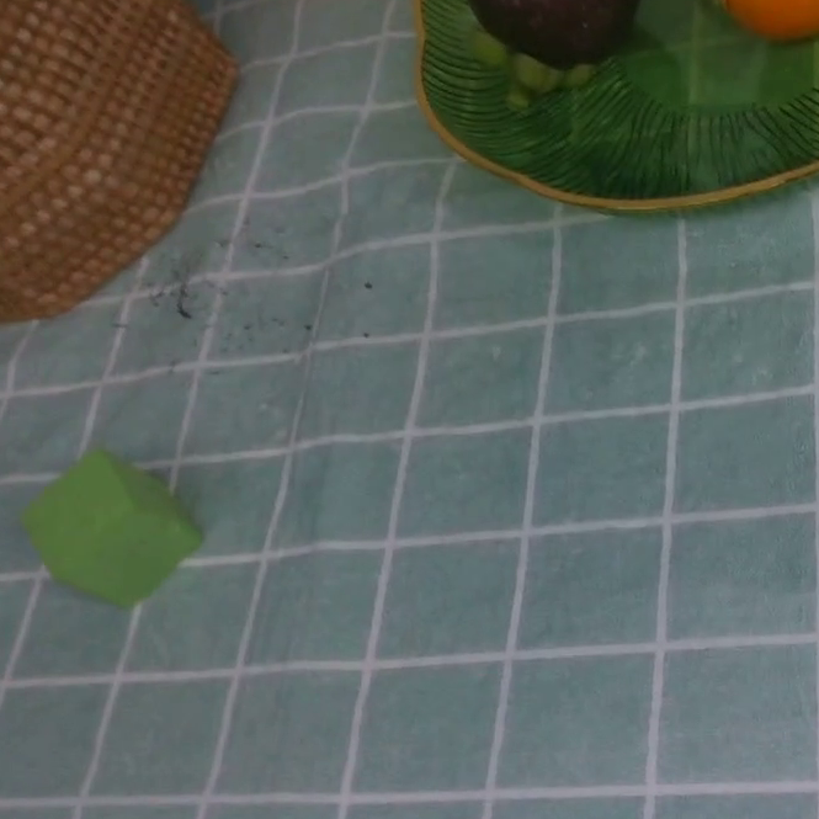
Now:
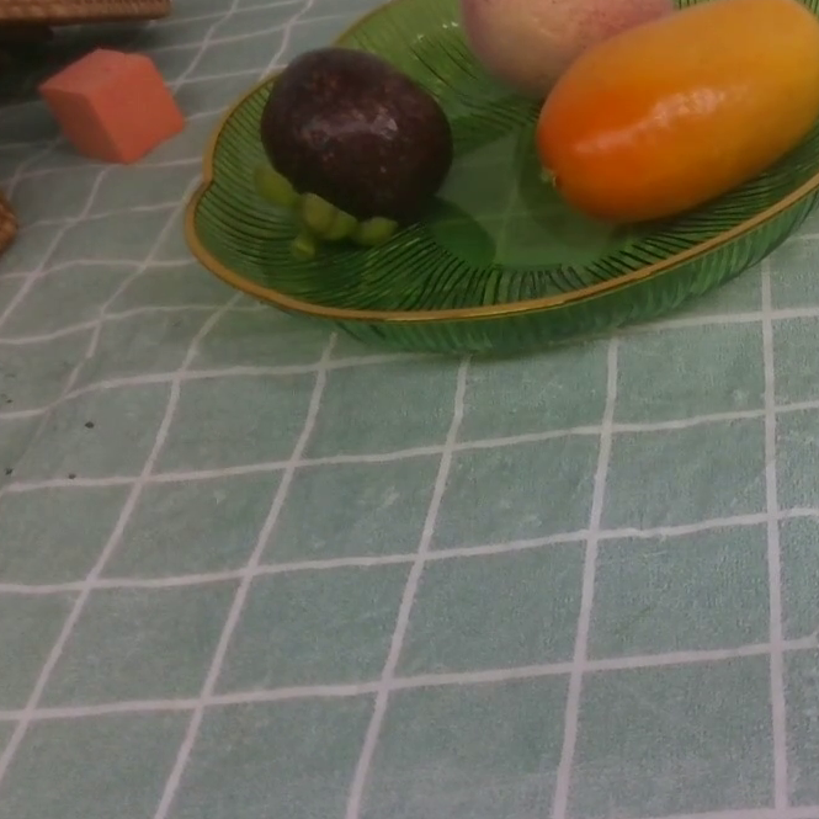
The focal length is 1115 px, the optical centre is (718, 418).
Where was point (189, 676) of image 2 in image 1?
[510, 511]
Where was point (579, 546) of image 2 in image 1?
[808, 399]
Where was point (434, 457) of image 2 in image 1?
[669, 313]
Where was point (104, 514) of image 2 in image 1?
[402, 369]
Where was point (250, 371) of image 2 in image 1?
[492, 226]
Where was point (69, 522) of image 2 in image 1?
[377, 376]
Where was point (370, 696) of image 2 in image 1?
[657, 529]
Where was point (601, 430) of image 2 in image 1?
[814, 285]
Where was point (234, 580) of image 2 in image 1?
[527, 428]
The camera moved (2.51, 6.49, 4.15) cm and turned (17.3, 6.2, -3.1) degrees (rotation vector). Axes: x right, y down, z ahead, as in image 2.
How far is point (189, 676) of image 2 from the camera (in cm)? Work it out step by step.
In image 1: (510, 511)
Lens distortion: small
With the camera's turn undone = (510, 511) rotated by (-17.3, -6.2, 3.1) degrees = (345, 862)
Shift in y = 862 − 676 = 186 px
Pixels from centre = 862 − 418 = 444 px
Depth = (focal length × move down − pixels from centre × move ahead) / shift = (1115 × 6.49 − 444 × 4.15) / 186 = (7236.35 − 1842.6) / 186 = 5393.75 / 186 = 29.0 cm
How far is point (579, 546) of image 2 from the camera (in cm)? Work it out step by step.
In image 1: (808, 399)
Lens distortion: small
With the camera's turn undone = (808, 399) rotated by (-17.3, -6.2, 3.1) degrees = (679, 746)
Shift in y = 746 − 546 = 200 px
Pixels from centre = 746 − 418 = 328 px
Depth = (focal length × move down − pixels from centre × move ahead) / shift = (1115 × 6.49 − 328 × 4.15) / 200 = (7236.35 − 1361.2) / 200 = 5875.15 / 200 = 29.4 cm
